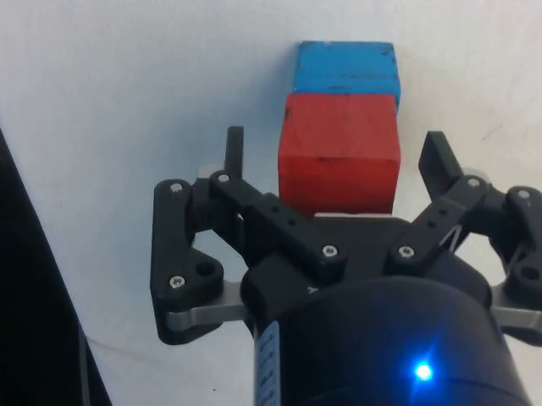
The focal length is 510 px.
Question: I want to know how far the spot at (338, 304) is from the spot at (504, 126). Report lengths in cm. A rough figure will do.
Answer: 23 cm

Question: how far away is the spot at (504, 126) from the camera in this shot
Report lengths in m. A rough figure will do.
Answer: 0.30 m

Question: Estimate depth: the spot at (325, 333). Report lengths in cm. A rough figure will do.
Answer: 11 cm

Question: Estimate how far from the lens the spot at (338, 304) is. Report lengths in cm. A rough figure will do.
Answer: 12 cm

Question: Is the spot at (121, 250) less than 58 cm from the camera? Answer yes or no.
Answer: Yes

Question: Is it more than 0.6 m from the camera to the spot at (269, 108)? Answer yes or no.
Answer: No

